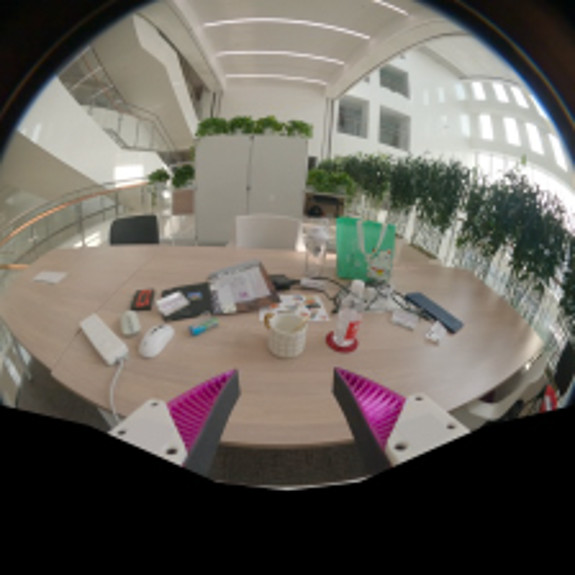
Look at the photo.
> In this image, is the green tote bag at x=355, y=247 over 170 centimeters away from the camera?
No.
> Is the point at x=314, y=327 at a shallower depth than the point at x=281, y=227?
Yes.
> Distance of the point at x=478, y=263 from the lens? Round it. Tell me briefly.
196 centimeters from the camera.
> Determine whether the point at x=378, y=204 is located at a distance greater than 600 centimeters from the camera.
No.
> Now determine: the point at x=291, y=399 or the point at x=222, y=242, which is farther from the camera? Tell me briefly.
The point at x=222, y=242.
